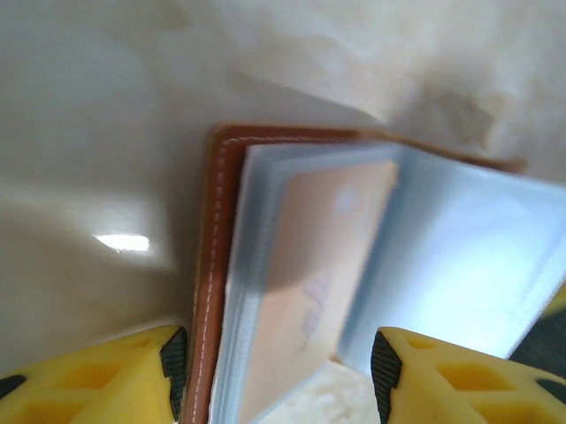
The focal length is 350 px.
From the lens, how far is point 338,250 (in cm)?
11.4

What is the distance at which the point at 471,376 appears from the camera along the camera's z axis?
7.0cm

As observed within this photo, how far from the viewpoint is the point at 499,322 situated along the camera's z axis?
0.139 metres

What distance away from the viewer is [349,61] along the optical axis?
0.103 meters

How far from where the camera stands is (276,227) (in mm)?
85

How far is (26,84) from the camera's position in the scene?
6.2 centimetres

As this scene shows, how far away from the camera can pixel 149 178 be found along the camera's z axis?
0.083m

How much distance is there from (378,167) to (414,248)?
3.7 cm

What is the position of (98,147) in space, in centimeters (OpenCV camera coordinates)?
(-3.8, -1.4, 7.3)

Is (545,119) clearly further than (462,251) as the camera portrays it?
Yes

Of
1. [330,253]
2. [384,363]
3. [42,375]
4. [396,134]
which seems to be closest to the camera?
[42,375]

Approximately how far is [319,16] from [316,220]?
54 mm

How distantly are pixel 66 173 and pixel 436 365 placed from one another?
0.278 feet

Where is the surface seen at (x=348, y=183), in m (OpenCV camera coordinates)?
(0.021, -0.009, 0.101)

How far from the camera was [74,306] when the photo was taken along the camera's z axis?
0.085 meters

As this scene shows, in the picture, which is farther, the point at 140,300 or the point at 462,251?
the point at 462,251

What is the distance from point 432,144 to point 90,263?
136mm
